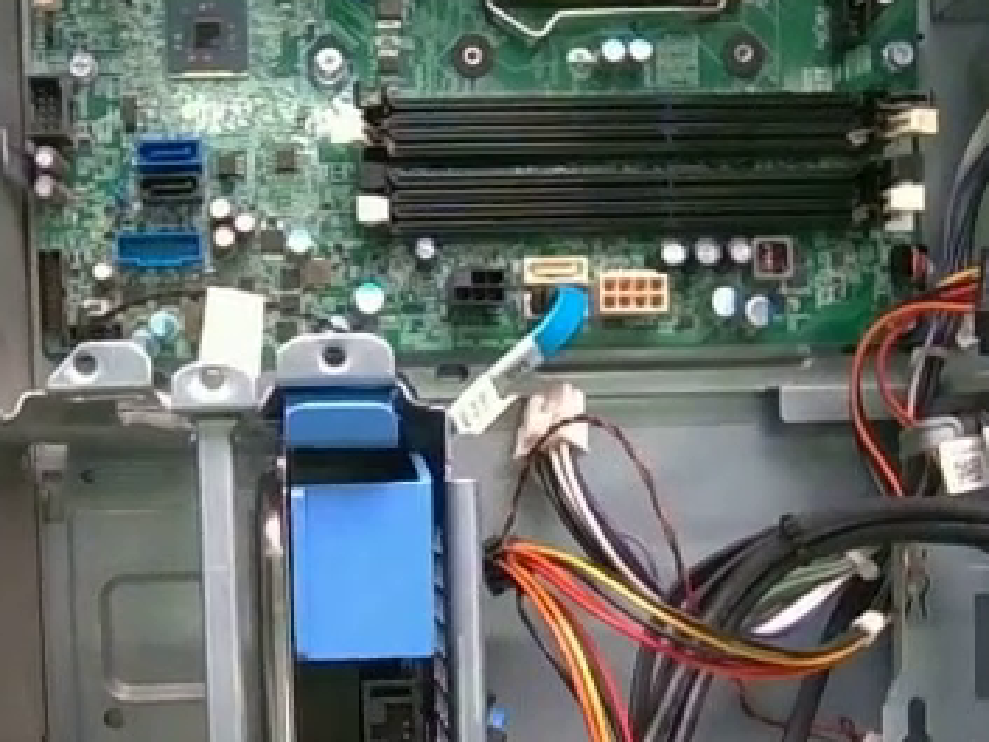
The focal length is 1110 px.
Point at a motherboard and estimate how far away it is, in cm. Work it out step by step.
Position in the image: (399, 77)
Edge pixels: (29, 89), (914, 89)
Span in pixels = 914 - 29 = 885 px
Actual span: about 24.4 cm
Depth = focal length * actual span / span in pixels = 1110 * 24.4 / 885 = 30.6 cm
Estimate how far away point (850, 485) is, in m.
0.324
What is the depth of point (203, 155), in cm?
30.2
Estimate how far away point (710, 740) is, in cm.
33.0
